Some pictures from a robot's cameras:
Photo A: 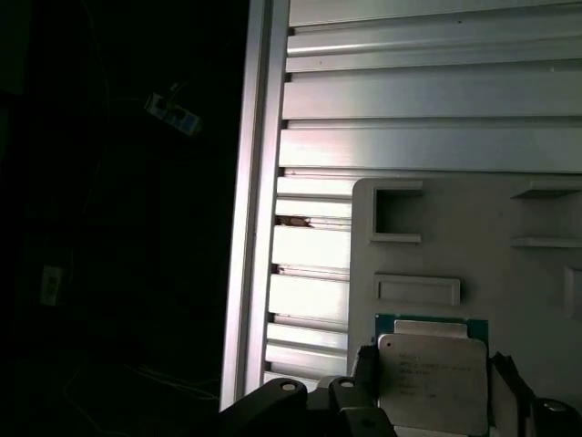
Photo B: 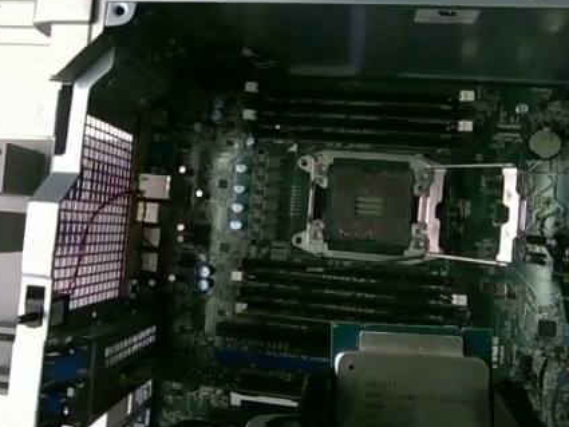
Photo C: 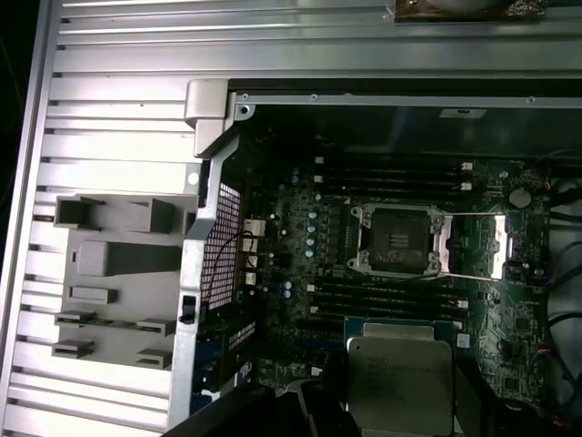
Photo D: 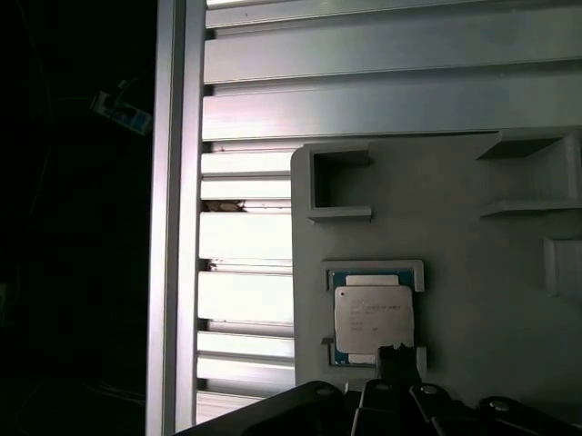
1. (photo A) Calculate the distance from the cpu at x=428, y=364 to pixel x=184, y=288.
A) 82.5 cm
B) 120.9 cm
B) 120.9 cm
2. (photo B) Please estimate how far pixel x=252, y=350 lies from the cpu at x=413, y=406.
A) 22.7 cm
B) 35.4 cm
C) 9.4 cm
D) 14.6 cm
A) 22.7 cm
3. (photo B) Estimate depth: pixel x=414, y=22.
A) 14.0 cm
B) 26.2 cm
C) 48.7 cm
B) 26.2 cm
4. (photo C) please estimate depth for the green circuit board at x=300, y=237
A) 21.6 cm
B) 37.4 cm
B) 37.4 cm
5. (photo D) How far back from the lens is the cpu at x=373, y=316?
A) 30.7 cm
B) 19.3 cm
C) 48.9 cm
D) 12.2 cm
B) 19.3 cm
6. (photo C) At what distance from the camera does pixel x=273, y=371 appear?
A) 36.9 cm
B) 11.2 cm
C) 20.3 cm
A) 36.9 cm
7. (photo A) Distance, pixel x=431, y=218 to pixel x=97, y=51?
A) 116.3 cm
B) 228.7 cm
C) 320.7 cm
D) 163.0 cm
D) 163.0 cm
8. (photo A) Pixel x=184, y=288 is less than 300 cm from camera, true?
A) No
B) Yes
B) Yes
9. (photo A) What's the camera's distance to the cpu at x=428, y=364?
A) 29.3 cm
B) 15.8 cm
B) 15.8 cm
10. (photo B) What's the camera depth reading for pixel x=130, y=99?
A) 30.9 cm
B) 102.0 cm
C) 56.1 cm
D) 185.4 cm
A) 30.9 cm
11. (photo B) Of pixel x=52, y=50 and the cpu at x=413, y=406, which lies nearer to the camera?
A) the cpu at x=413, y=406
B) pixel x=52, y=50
A) the cpu at x=413, y=406
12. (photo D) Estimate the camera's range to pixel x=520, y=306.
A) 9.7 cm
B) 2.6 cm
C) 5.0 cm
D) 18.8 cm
D) 18.8 cm
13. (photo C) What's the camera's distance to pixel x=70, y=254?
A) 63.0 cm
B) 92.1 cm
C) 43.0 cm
C) 43.0 cm
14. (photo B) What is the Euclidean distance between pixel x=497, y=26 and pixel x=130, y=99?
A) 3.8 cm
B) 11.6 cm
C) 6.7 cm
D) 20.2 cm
D) 20.2 cm
